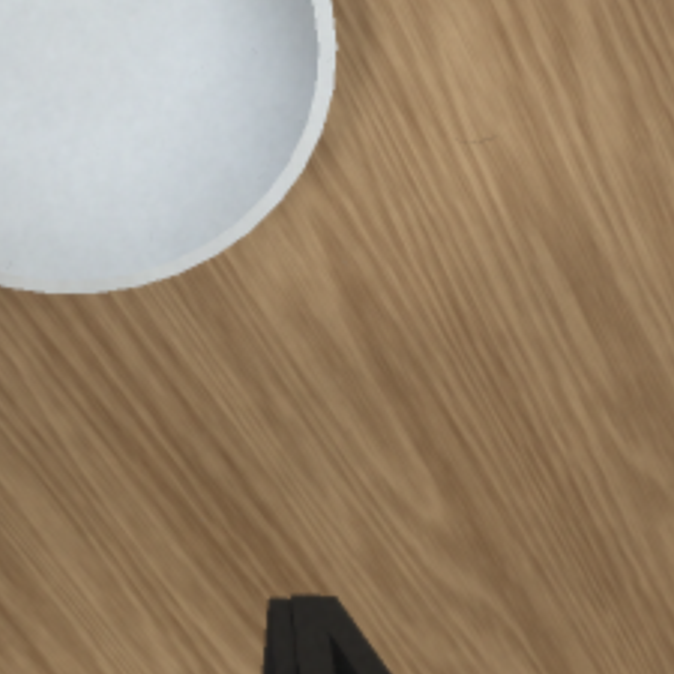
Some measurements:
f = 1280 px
Euclidean distance the bowl at column 64, row 43 to the spot at column 585, row 483: 16.6 cm
Distance (the spot at column 501, row 271, the spot at column 387, row 208): 3.0 cm
nearest pick (the bowl at column 64, row 43, the spot at column 345, row 597): the bowl at column 64, row 43
Euclidean distance the spot at column 537, row 196 to the spot at column 112, row 4: 9.9 cm
shallower of the spot at column 387, row 208 and the spot at column 112, row 4: the spot at column 112, row 4
